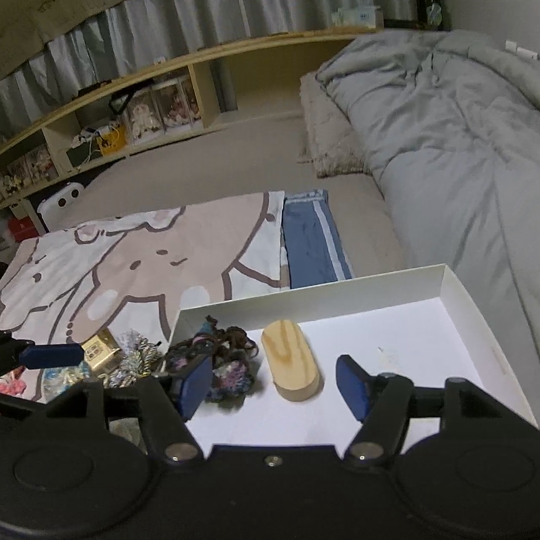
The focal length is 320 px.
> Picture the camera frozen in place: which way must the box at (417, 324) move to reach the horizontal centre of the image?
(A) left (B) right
(A)
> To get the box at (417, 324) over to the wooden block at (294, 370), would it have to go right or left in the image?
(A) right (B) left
(B)
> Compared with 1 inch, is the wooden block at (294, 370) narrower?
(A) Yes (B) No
(B)
